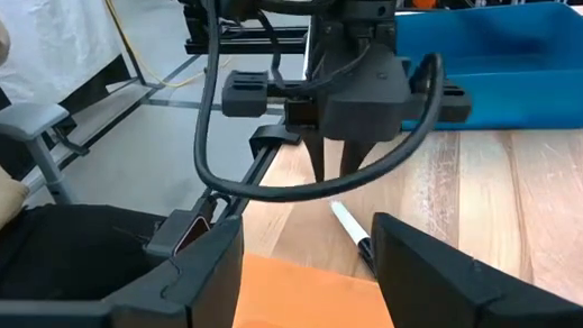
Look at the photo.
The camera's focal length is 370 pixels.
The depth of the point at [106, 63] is 2.3 metres.
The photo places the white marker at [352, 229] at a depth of 0.3 metres.
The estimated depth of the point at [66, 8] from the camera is 2.0 metres.
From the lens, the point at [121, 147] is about 2.0 metres away.
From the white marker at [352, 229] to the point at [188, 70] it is 2.6 metres.
